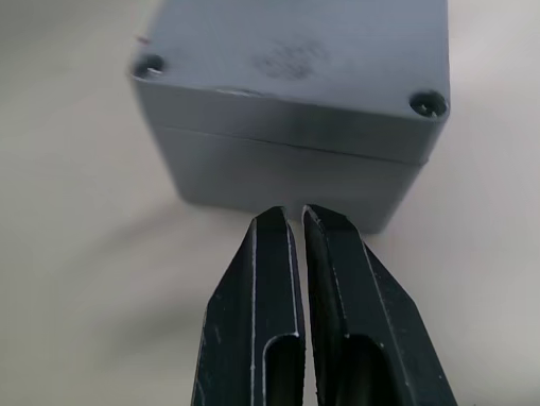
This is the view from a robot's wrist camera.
### Estimate the camera's range to the lid seen at [309, 24].
A. 4.0 in
B. 2.1 in
A. 4.0 in

### Checking: how far is the lidded box seen at [297, 83] from the lid seen at [309, 24]?
0.8 in

### Taking the point at [272, 101] as the closer one, how much farther is the point at [385, 193]?
0.8 in

### the depth at the point at [397, 80]?
A. 1.7 in
B. 3.7 in
C. 2.5 in
D. 5.4 in
B. 3.7 in

